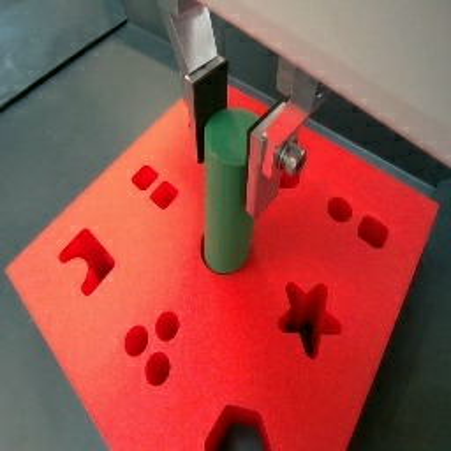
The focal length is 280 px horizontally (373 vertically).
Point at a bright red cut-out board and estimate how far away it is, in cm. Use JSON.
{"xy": [162, 351], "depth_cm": 16.6}
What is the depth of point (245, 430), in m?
0.17
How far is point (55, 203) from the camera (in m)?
0.30
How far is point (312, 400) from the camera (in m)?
0.15
